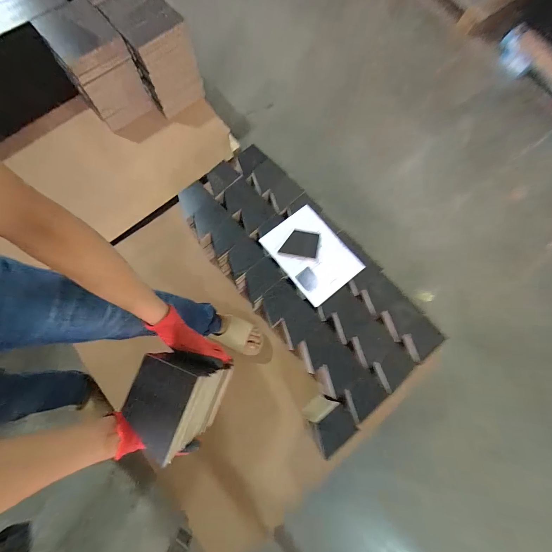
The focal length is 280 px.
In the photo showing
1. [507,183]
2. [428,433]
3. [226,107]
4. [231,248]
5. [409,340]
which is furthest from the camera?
[226,107]

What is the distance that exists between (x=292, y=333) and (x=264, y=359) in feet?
0.71

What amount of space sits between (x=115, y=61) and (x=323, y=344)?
1389 millimetres

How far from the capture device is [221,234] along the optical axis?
3.254 ft

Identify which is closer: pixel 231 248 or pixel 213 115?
pixel 231 248

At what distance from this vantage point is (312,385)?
3.511 feet

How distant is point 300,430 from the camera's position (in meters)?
1.03

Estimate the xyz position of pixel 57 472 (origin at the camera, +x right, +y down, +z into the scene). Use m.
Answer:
(-0.293, 0.264, 0.376)

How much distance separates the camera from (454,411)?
1130 millimetres

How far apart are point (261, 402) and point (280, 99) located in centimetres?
152.3

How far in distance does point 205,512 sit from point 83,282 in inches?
35.44

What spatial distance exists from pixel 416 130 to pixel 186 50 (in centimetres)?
114.3

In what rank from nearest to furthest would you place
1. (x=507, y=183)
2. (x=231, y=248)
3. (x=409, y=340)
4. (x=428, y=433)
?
(x=409, y=340) < (x=231, y=248) < (x=428, y=433) < (x=507, y=183)

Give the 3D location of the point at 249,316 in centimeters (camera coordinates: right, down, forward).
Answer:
(-10.6, 16.5, 113.0)

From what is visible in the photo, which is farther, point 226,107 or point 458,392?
point 226,107

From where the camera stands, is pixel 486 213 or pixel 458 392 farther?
pixel 486 213

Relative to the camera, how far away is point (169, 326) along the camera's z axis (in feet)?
1.64

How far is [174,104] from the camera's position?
52.93 inches

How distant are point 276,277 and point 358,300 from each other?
276 mm

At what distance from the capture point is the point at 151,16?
113.8 centimetres

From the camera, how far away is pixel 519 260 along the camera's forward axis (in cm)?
122.9

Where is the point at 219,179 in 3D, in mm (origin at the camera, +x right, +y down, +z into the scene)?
(-212, -362, 1048)

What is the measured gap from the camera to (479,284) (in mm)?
1254
